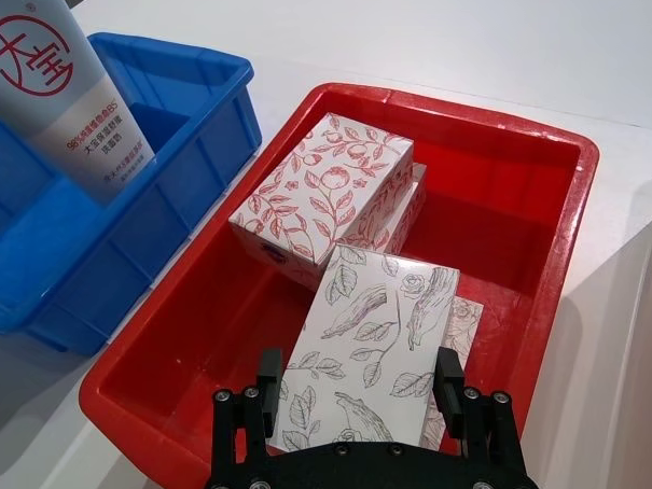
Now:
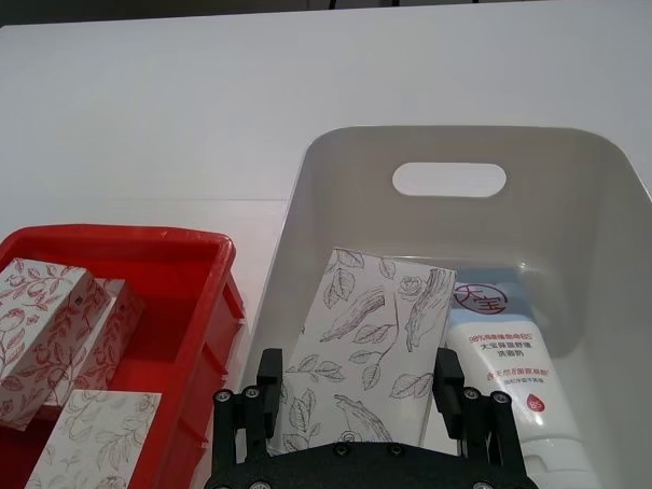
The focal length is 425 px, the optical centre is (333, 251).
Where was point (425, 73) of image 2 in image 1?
out of view
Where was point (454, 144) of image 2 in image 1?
out of view
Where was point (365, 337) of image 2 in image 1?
moved
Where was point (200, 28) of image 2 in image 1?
out of view
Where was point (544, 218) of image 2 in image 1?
out of view
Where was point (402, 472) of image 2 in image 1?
on the gripper
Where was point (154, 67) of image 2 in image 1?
out of view
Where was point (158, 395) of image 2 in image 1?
[479, 307]
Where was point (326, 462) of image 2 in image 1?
on the gripper
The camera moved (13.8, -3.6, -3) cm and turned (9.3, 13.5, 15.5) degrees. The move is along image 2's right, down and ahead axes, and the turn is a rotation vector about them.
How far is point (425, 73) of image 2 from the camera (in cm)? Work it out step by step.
Same point in image 1: out of view, so can't triangulate
Estimated depth ≈ 57.5 cm
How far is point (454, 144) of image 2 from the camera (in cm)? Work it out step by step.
Same point in image 1: out of view, so can't triangulate
Estimated depth ≈ 29.1 cm
